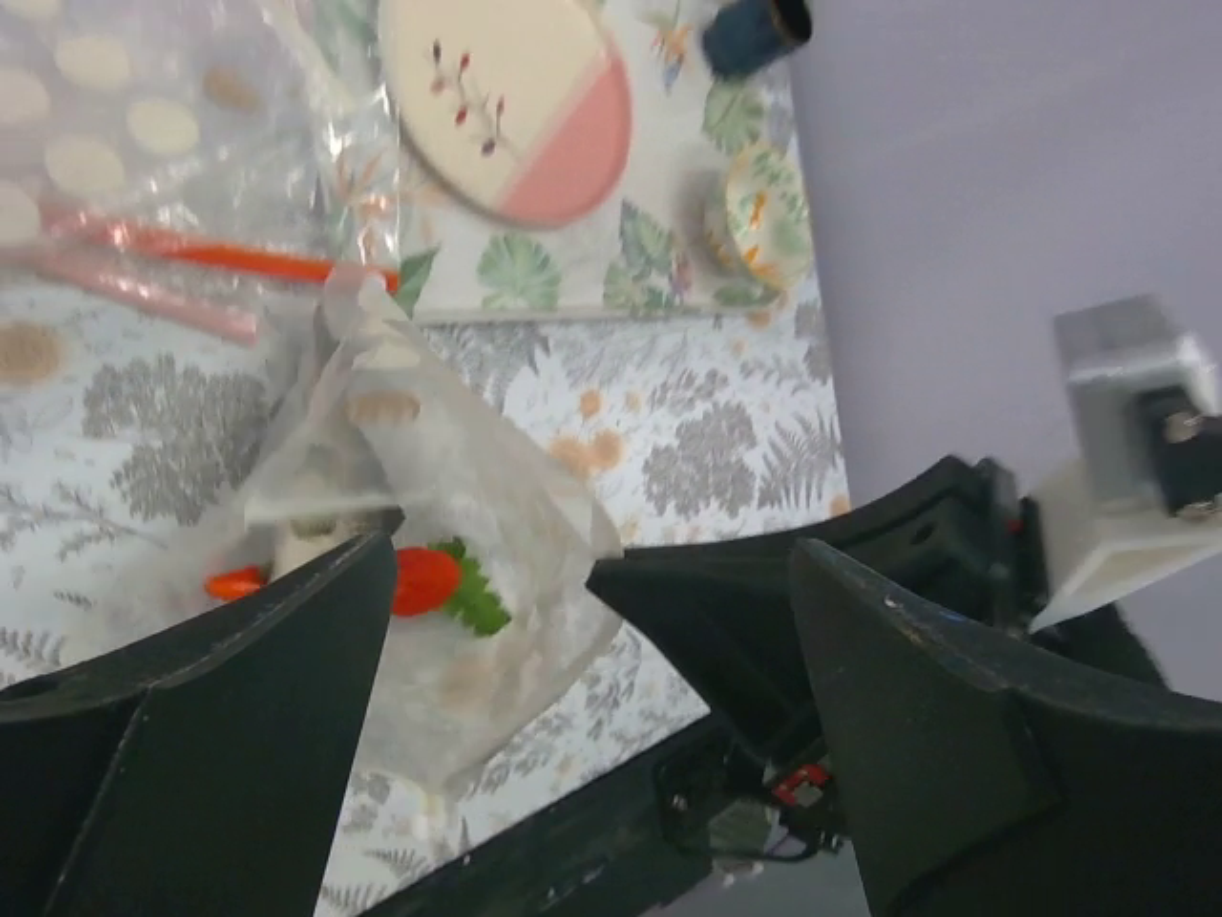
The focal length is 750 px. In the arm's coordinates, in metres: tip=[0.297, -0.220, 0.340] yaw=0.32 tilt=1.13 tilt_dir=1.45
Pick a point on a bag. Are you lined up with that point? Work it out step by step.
Bag: pixel (411, 476)
Spot straight below the gripper: (180, 533)
Gap right in the picture: about 0.051 m
Gap up in the picture: about 0.025 m
Picture right, in the arm's axes = (cos(yaw), sin(yaw)) = (cos(0.32), sin(0.32)) = (0.949, 0.315)
Picture up, in the arm's axes = (-sin(yaw), cos(yaw)) = (-0.315, 0.949)
Move = gap right * picture right + gap up * picture up = 0.051 * (0.949, 0.315) + 0.025 * (-0.315, 0.949) = (0.041, 0.040) m
Target = tip + move = (0.297, -0.220) + (0.041, 0.040) = (0.338, -0.180) m
Length of the move = sqrt(0.041^2 + 0.040^2) = 0.057 m
Lined up (within 0.02 m)? 0.057 >= 0.02, so no
